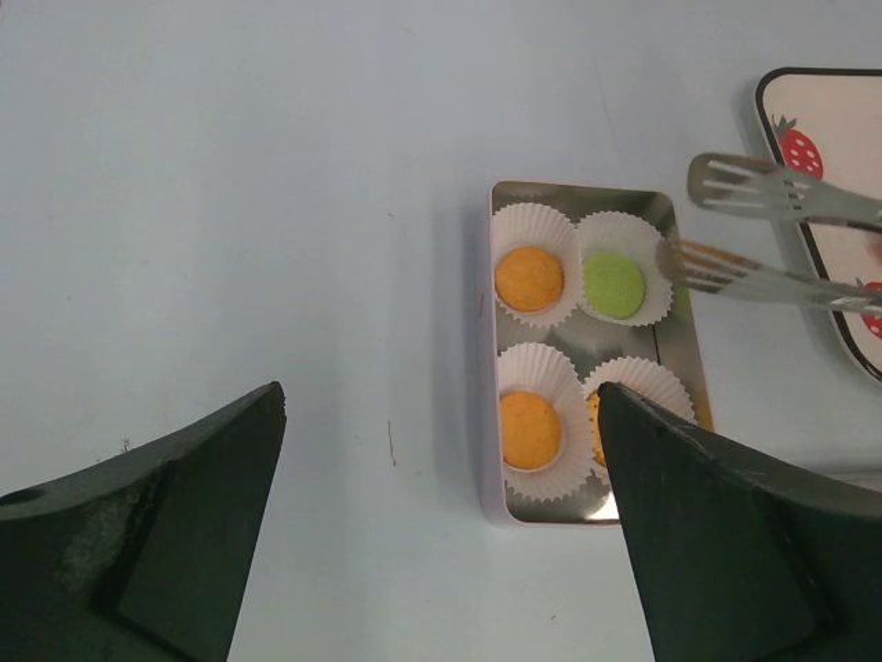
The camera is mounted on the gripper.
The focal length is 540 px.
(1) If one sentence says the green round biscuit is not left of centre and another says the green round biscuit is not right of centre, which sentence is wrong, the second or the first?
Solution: the second
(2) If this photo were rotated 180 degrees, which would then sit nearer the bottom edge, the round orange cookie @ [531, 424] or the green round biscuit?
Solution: the green round biscuit
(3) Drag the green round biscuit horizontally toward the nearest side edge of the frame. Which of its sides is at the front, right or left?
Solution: right
